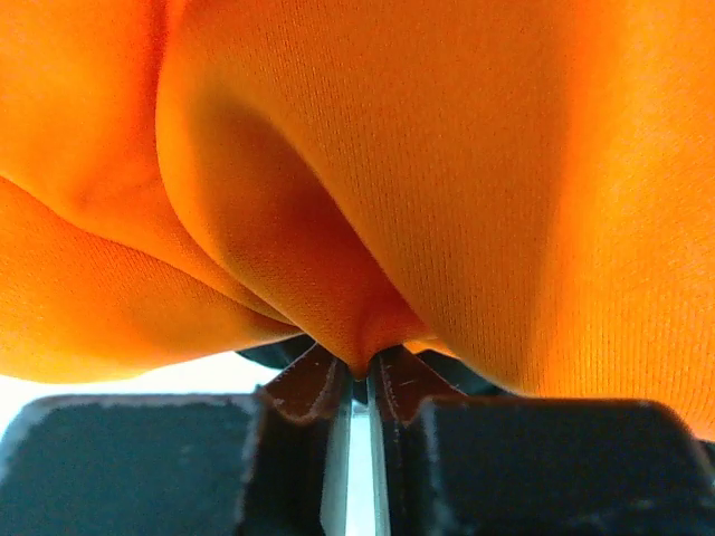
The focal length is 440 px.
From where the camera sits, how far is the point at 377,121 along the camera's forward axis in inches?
3.39

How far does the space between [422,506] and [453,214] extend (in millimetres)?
65

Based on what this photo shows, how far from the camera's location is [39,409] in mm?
33

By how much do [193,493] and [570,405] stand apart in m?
0.028

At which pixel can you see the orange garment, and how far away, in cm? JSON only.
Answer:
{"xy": [447, 168], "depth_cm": 8.8}

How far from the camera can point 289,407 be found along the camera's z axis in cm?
7.3

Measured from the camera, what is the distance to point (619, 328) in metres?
0.095

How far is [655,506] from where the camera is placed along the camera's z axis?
29 millimetres

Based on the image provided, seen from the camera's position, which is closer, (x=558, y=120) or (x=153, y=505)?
(x=153, y=505)

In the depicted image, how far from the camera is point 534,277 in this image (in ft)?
0.311

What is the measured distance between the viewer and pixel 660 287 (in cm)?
9.2

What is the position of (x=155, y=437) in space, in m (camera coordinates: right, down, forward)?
(-0.015, 0.012, 0.032)

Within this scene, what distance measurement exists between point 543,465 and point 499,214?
0.220 ft

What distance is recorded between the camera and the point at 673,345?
0.094 metres

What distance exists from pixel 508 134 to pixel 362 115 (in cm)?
2.9

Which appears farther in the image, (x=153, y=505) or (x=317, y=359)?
(x=317, y=359)

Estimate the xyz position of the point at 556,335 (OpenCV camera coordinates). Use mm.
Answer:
(44, 15, 98)
